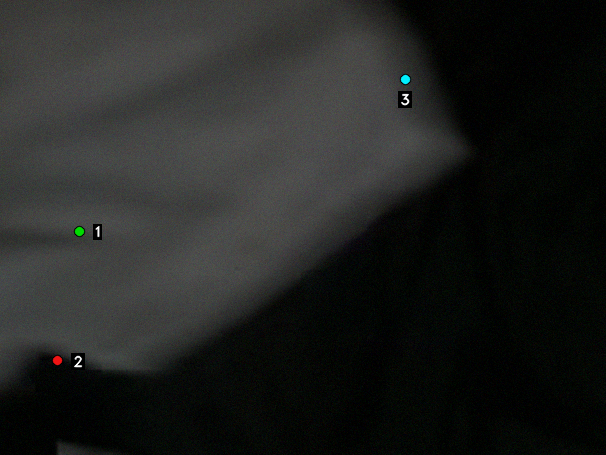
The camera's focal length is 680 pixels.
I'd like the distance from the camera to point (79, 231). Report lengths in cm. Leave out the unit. 33.3
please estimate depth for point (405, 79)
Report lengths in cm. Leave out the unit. 28.0
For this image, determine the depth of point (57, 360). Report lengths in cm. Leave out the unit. 34.7
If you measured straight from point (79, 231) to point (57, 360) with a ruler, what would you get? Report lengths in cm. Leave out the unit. 6.6
